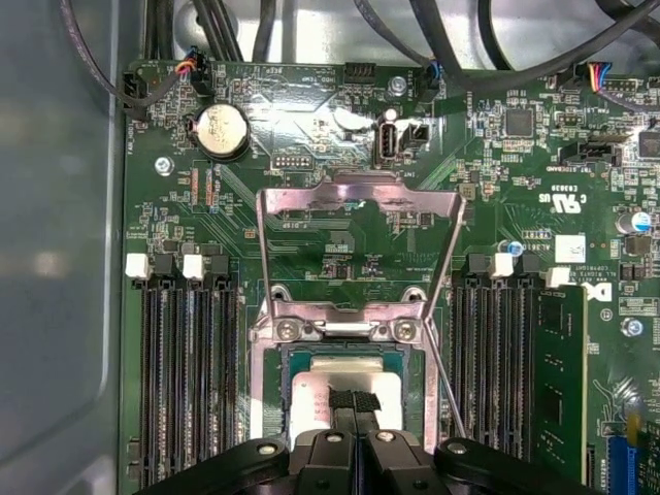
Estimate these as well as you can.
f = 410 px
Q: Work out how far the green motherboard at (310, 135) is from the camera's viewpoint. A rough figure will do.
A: 0.17 meters
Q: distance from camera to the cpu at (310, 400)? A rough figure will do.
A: 0.16 meters
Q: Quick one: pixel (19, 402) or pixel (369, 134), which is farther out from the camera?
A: Pixel (369, 134)
